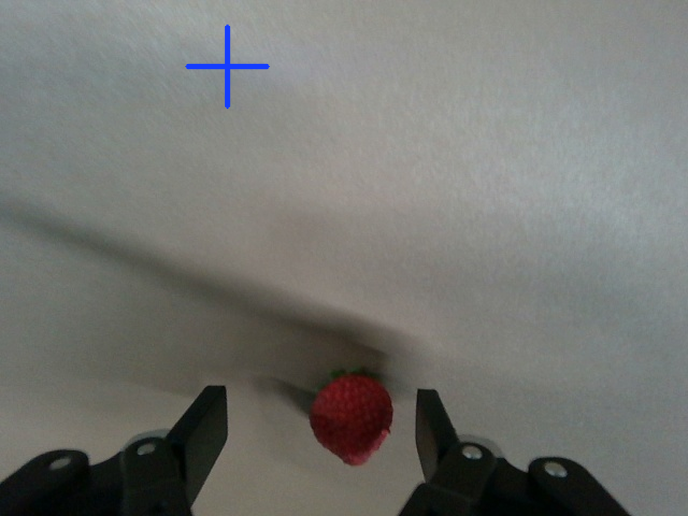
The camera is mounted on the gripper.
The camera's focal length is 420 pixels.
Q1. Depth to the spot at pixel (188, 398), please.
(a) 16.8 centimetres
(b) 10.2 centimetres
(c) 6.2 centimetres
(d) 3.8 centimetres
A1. a

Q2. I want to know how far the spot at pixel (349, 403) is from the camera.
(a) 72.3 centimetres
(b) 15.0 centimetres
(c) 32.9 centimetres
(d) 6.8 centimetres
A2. b

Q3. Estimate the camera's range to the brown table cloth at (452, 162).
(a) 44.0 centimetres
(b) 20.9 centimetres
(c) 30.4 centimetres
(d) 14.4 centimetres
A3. d

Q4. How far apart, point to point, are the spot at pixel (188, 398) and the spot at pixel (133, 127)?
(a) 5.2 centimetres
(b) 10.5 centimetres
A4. b

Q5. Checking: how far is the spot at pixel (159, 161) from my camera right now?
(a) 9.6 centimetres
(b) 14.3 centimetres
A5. b

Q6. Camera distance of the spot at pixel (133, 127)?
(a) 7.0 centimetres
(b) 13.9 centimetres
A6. b

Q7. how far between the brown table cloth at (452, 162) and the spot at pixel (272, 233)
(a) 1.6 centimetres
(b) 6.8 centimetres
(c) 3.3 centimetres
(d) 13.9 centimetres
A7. b

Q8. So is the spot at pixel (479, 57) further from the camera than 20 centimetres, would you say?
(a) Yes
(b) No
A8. b

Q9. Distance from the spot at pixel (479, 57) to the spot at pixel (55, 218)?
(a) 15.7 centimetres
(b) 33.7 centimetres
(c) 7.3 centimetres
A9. a

